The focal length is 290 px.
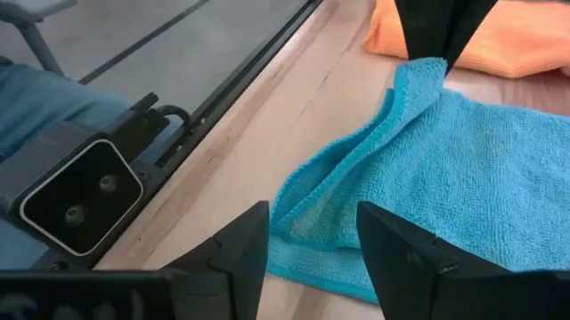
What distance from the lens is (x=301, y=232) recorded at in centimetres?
15.3

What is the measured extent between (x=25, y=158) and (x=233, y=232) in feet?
0.332

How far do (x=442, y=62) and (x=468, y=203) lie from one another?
3.17 inches

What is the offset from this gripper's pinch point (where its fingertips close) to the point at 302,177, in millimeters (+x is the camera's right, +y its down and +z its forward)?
(-2, -9, 53)

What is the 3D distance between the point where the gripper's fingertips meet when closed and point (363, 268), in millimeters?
56

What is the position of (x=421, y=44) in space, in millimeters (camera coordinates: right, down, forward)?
(78, -67, 165)

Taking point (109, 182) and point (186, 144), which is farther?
point (186, 144)

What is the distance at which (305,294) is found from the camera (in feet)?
0.442

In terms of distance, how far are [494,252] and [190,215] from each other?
0.159m

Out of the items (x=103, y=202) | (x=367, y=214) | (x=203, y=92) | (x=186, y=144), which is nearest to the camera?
(x=367, y=214)

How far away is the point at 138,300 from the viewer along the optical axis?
3.6cm

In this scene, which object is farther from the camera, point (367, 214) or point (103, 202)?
point (103, 202)

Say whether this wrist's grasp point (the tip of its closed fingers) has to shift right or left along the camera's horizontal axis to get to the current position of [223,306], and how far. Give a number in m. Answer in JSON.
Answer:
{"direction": "left", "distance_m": 0.023}

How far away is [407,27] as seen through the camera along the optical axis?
168 mm

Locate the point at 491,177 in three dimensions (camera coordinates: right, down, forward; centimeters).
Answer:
(12.3, 1.0, 17.2)

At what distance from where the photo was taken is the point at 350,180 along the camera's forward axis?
172 mm

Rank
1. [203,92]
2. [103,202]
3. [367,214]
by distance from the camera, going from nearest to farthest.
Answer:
1. [367,214]
2. [103,202]
3. [203,92]

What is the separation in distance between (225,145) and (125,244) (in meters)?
0.084

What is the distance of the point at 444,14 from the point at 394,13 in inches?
5.57

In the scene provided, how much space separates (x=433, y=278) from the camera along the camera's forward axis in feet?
0.199

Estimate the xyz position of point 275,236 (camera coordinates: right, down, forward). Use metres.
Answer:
(-0.006, 0.040, 0.153)

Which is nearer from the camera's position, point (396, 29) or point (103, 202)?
point (103, 202)

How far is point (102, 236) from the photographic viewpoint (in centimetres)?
13.9

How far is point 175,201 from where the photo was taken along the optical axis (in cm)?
16.7

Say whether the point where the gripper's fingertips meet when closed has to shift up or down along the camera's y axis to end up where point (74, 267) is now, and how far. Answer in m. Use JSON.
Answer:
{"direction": "down", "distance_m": 0.034}

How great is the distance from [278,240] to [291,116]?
9.9 cm

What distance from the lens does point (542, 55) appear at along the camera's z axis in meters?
0.234
